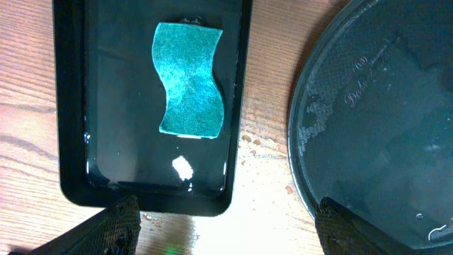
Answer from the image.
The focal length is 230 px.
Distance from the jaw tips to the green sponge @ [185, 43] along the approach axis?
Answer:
17.1 centimetres
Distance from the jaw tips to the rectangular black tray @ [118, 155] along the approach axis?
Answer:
16.4 centimetres
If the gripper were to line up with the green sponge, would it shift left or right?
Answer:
left
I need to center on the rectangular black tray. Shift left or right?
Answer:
left
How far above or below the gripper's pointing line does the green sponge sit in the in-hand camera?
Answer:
up: 4.7 centimetres
